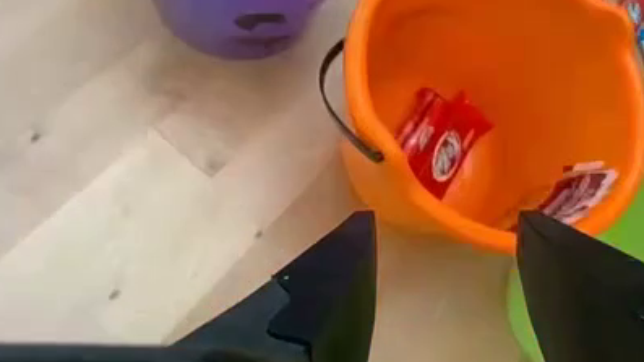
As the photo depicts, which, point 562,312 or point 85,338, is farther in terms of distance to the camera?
point 85,338

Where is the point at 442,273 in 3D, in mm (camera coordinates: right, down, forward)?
(83, 63, 356)

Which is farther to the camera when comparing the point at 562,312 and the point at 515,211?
the point at 515,211

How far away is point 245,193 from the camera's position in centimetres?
34.4

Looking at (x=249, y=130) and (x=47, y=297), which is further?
(x=249, y=130)

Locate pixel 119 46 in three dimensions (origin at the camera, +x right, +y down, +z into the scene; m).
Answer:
(-0.127, -0.086, 0.351)

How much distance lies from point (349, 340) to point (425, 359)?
28.3 centimetres

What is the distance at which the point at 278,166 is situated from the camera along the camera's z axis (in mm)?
352

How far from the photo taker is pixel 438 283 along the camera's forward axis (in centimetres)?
35.4

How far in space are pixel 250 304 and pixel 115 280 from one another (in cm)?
27.2

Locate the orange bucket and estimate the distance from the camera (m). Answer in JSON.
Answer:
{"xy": [500, 98], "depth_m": 0.351}

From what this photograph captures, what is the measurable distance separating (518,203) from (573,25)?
0.378 ft

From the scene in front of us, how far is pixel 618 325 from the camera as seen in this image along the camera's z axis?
0.064 metres

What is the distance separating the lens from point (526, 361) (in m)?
0.352

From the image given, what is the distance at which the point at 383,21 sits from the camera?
27.3 cm

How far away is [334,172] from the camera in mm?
359

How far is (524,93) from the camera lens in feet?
1.093

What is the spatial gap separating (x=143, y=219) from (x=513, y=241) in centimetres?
21.5
